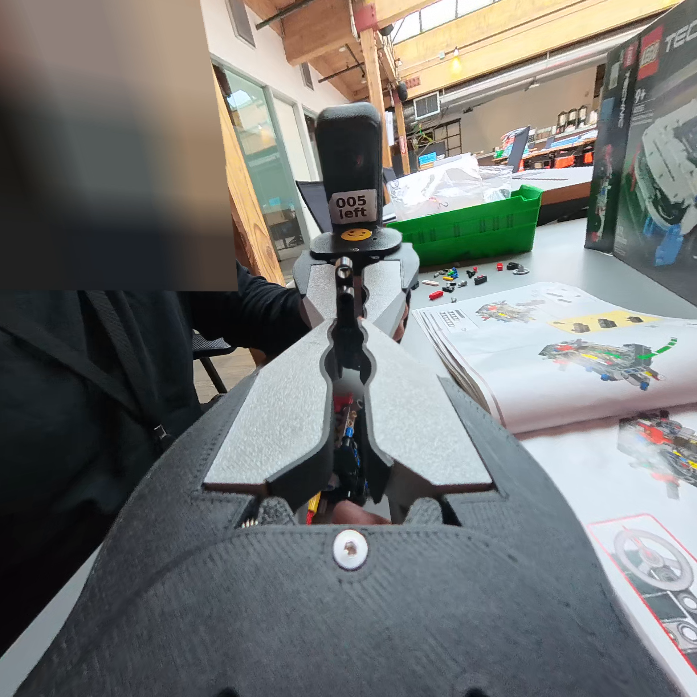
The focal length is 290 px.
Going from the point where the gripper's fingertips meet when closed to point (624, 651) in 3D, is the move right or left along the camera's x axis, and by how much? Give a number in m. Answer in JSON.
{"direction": "right", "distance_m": 0.040}

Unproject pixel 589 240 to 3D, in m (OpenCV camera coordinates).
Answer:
(0.407, -0.183, 0.494)

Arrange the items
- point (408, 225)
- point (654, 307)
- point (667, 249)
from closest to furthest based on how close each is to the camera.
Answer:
1. point (654, 307)
2. point (667, 249)
3. point (408, 225)

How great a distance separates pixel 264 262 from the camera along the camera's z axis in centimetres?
107.0

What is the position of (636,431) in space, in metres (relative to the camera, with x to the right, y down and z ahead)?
(0.182, 0.052, 0.184)

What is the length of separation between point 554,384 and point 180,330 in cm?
38.3

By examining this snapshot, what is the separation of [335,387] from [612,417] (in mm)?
222

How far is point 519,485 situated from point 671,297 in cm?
41.0

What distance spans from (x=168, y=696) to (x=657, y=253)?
519 millimetres

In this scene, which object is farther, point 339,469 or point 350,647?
point 339,469

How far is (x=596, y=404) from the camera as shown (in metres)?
0.194

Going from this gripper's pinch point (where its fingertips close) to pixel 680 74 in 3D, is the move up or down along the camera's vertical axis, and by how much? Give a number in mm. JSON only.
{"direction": "up", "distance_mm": 257}

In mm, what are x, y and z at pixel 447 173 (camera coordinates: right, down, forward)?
(228, -405, 677)

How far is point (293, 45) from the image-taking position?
413.6cm

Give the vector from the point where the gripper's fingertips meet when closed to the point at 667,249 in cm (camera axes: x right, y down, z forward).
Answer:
(36.0, -9.8, 17.8)

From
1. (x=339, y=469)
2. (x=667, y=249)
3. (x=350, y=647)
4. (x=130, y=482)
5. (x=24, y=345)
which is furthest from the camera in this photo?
(x=667, y=249)

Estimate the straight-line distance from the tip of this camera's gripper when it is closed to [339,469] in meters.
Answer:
0.098

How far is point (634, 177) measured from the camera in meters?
0.377

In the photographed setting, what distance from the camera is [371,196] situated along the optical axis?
229 mm

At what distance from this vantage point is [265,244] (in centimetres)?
109.6

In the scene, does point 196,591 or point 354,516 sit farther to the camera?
point 354,516

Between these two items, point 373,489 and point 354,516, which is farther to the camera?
point 354,516

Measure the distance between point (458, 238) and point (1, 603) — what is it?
728mm

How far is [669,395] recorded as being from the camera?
0.618ft

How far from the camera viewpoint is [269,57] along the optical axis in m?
3.833

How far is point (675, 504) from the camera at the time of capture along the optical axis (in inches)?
5.75

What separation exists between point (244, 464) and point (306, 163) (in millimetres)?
5861
